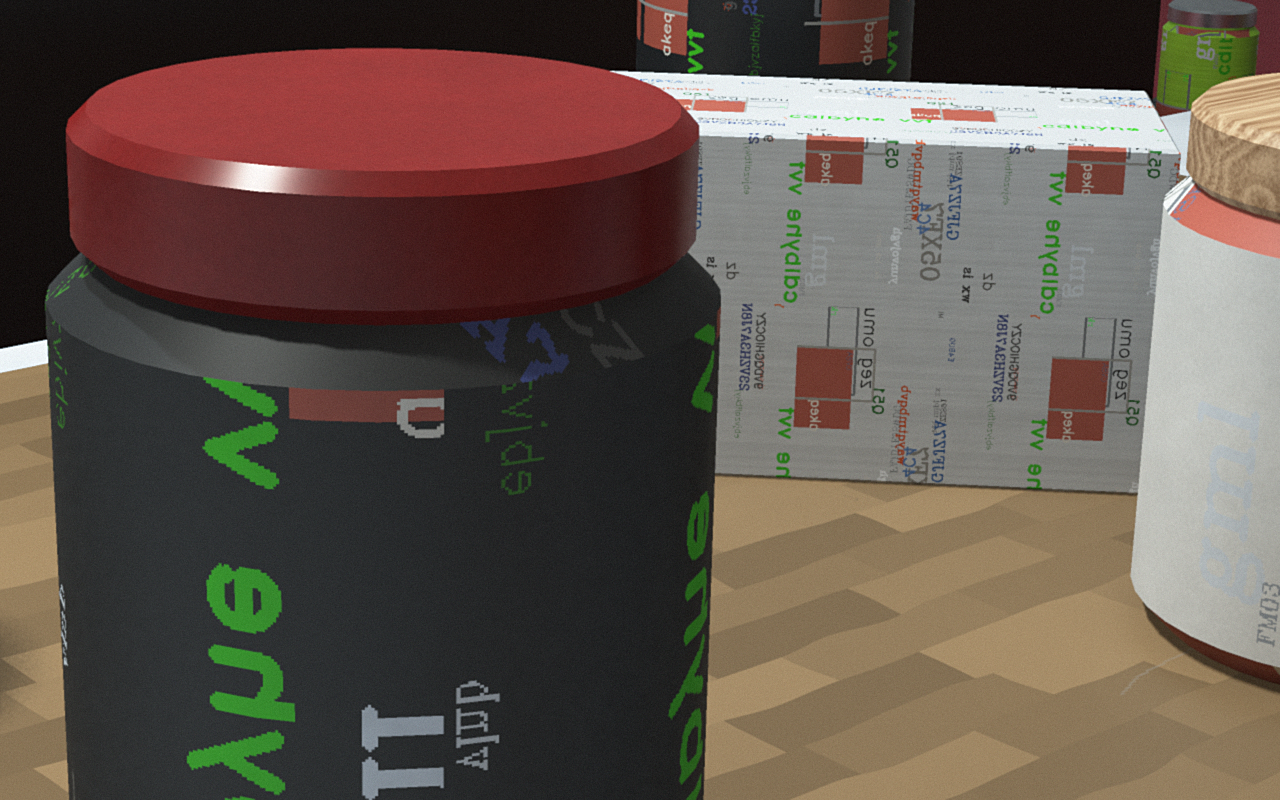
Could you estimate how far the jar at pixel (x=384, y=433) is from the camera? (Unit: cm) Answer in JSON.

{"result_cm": 24.8}

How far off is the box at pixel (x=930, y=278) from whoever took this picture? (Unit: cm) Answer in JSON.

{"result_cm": 56.0}

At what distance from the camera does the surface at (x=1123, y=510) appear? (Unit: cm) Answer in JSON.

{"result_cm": 56.3}

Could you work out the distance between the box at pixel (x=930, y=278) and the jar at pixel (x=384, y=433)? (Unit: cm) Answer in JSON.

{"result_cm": 32.5}

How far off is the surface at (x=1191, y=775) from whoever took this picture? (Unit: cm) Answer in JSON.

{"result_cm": 44.2}

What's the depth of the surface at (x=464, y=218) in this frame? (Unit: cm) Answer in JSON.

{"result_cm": 24.6}

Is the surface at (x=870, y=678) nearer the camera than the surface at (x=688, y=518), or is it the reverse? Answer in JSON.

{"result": "surface at (x=688, y=518)"}

